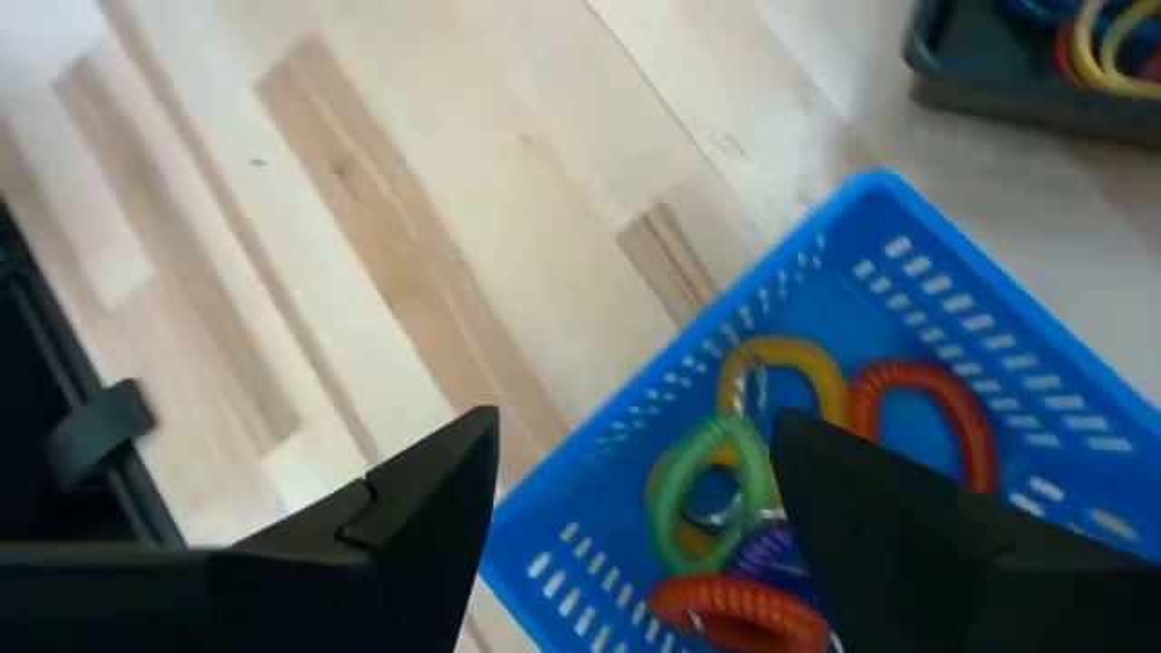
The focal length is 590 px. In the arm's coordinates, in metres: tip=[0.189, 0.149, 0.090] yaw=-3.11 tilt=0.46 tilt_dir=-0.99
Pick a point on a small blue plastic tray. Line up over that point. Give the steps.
Small blue plastic tray: pixel (877, 283)
Going straight down, the gripper lands at: (679, 394)
Error right in the picture ≈ 0.060 m
Error up in the picture ≈ 0.036 m
Picture right, in the arm's axes = (cos(yaw), sin(yaw)) = (cos(-3.11), sin(-3.11)) = (-1.000, -0.032)
Picture up, in the arm's axes = (-sin(yaw), cos(yaw)) = (0.032, -1.000)
Move = error right × picture right + error up × picture up = 0.060 × (-1.000, -0.032) + 0.036 × (0.032, -1.000) = (-0.059, -0.038) m
Goal = tip + move = (0.189, 0.149) + (-0.059, -0.038) = (0.130, 0.111) m
Distance to move = √((-0.059)² + (-0.038)²) = 0.070 m
Lined up to begin with (within 0.02 m)? 0.070 ≥ 0.02, so no
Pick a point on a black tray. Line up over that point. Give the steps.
Black tray: pixel (976, 53)
Going straight down, the gripper lands at: (679, 394)
Error right in the picture ≈ 0.095 m
Error up in the picture ≈ 0.112 m
Picture right, in the arm's axes = (cos(yaw), sin(yaw)) = (cos(-3.11), sin(-3.11)) = (-1.000, -0.032)
Picture up, in the arm's axes = (-sin(yaw), cos(yaw)) = (0.032, -1.000)
Move = error right × picture right + error up × picture up = 0.095 × (-1.000, -0.032) + 0.112 × (0.032, -1.000) = (-0.091, -0.115) m
Goal = tip + move = (0.189, 0.149) + (-0.091, -0.115) = (0.098, 0.034) m
Distance to move = √((-0.091)² + (-0.115)²) = 0.147 m
Lined up to begin with (within 0.02 m)? 0.147 ≥ 0.02, so no
